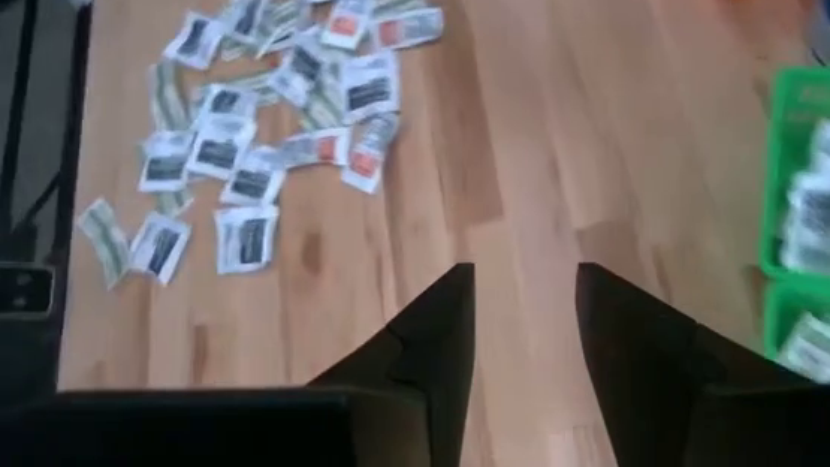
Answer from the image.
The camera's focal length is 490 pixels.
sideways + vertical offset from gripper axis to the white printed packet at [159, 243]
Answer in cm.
left by 28.9, down by 12.5
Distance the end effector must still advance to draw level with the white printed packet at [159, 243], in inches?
10.6
